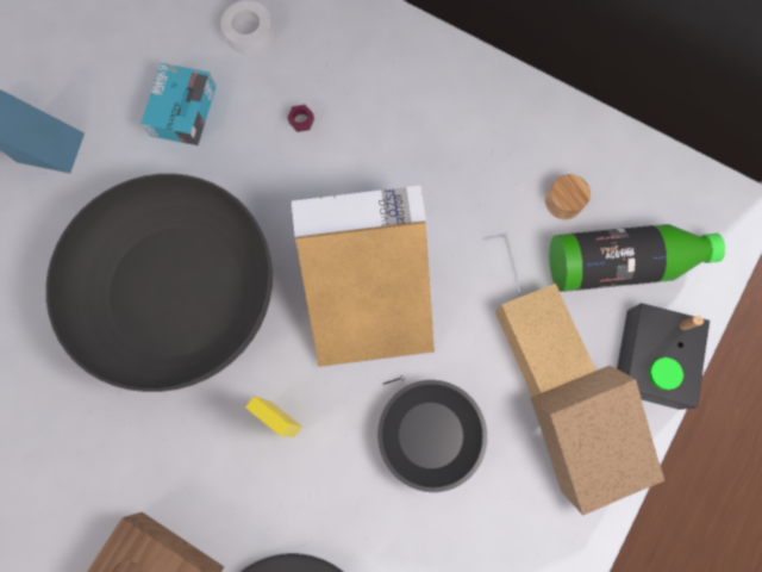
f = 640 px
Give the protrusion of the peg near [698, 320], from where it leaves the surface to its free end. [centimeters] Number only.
2.9
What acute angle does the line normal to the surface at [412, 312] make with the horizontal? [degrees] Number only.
46
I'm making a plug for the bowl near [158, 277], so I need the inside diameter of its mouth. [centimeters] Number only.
21.1
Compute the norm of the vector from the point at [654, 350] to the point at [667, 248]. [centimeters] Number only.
10.0
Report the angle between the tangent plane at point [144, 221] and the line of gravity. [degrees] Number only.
58
